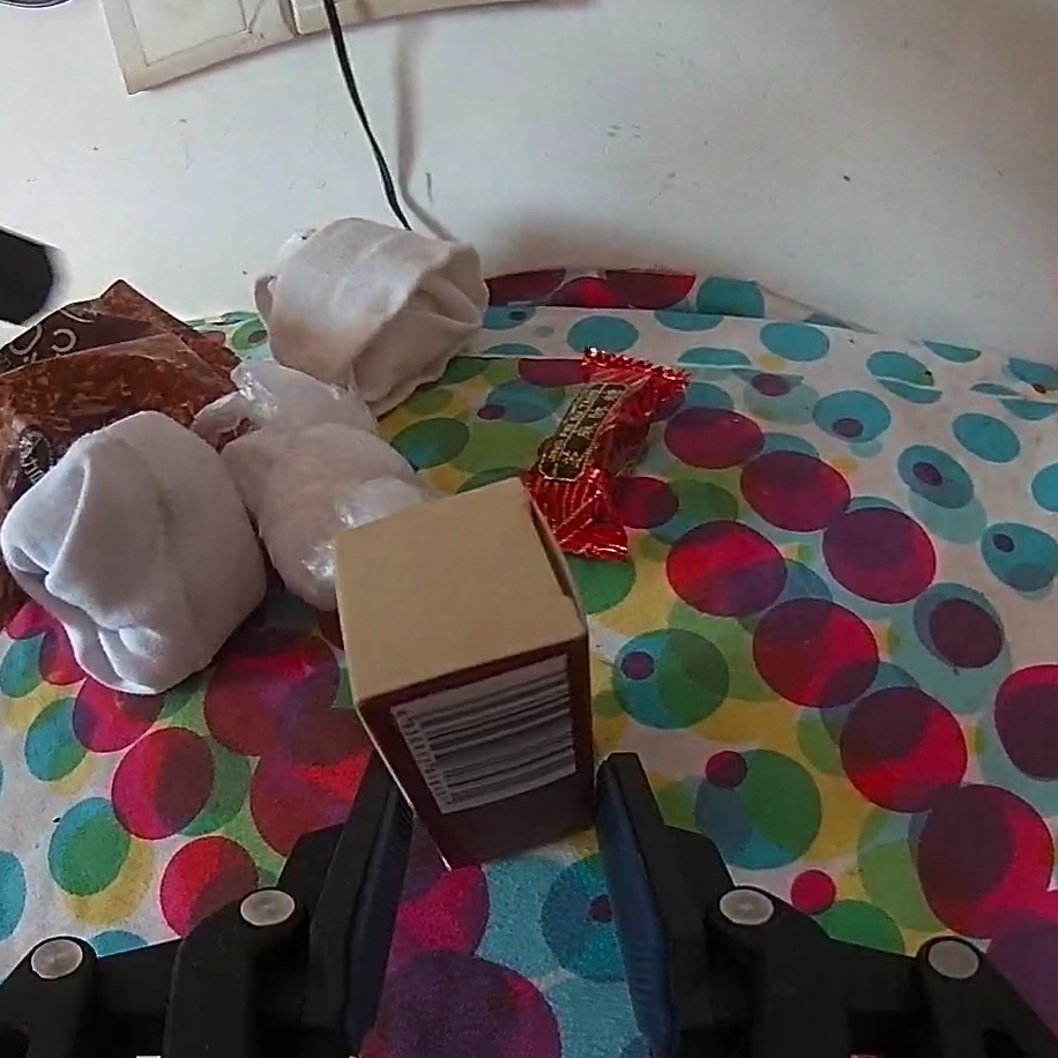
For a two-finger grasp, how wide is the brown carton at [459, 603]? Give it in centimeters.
Around 2.7 centimeters across.
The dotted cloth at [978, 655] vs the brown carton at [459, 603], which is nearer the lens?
The brown carton, I think.
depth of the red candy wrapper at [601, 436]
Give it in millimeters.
164 millimeters from the camera.
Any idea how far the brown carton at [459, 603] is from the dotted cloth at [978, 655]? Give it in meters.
Close to 0.123 meters.
